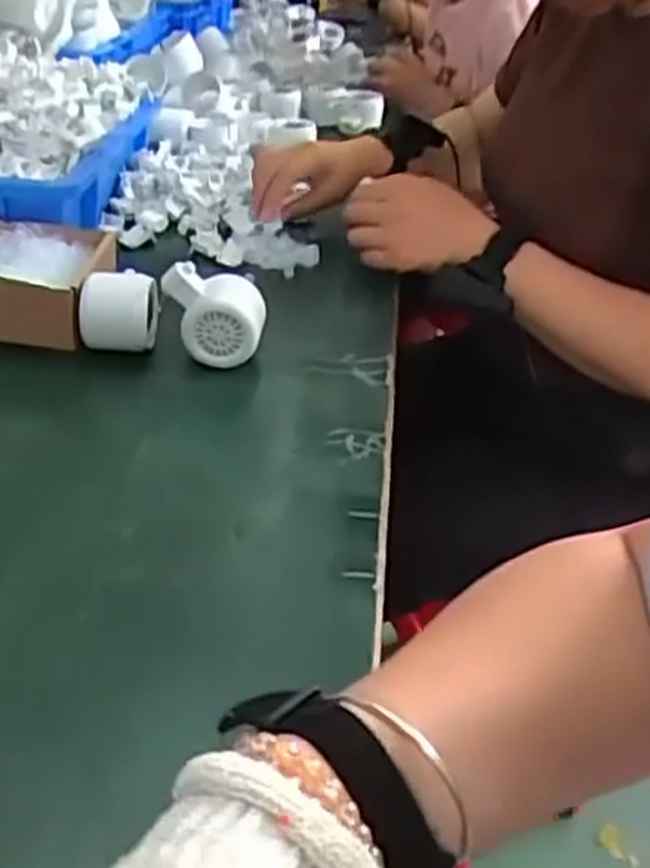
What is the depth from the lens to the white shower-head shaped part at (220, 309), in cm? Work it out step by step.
Edges: (221, 273), (221, 369)
Actual size parallel to the image plane ≈ 7.1 cm
Apparent size = 369 - 273 = 96 px
Focal length ≈ 910 px
Depth = focal length × actual size / apparent size = 910 × 7.1 / 96 = 67.3 cm
